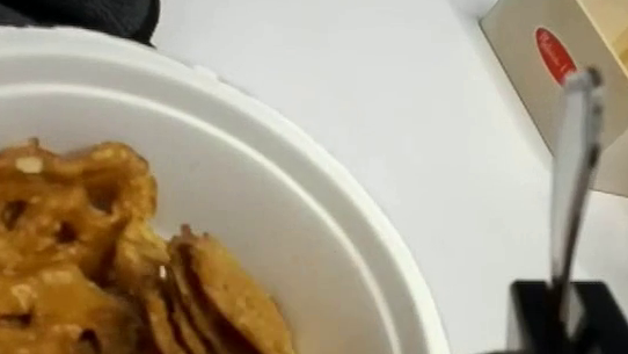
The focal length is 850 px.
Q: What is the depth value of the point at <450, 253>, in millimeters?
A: 359 millimeters
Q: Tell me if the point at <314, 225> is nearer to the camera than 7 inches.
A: no
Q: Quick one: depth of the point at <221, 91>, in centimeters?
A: 24.9 centimeters
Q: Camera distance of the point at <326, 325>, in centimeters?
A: 24.3 centimeters
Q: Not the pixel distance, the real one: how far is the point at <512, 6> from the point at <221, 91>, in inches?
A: 12.3 inches
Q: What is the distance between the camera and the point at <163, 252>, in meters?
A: 0.233 meters
